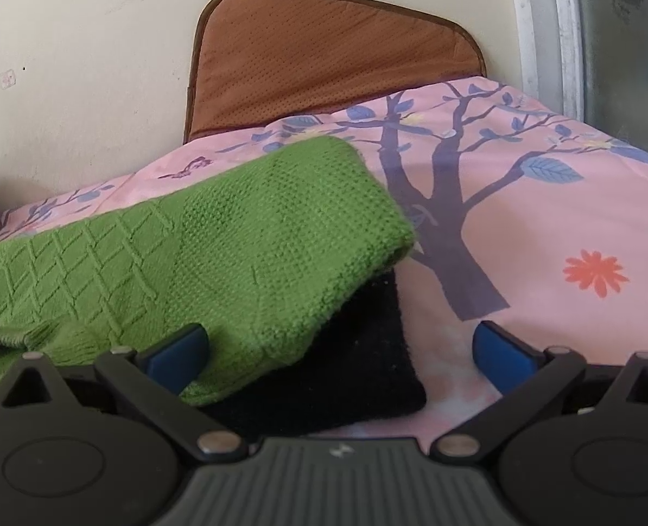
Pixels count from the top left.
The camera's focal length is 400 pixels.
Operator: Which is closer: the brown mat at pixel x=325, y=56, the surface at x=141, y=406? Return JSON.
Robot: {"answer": "surface at x=141, y=406"}
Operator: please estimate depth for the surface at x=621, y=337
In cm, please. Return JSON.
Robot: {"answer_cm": 12.4}
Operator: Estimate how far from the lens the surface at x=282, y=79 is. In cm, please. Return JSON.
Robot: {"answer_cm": 43.2}
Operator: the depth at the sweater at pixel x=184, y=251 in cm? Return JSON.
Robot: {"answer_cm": 16.7}
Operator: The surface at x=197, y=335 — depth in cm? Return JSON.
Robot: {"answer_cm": 12.0}
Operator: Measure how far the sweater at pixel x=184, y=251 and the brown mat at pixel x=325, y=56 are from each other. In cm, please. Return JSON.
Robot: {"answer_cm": 35.4}
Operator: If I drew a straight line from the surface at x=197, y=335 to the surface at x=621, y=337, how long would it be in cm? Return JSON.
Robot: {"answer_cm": 15.4}
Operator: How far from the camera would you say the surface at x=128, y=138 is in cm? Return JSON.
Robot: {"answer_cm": 45.9}
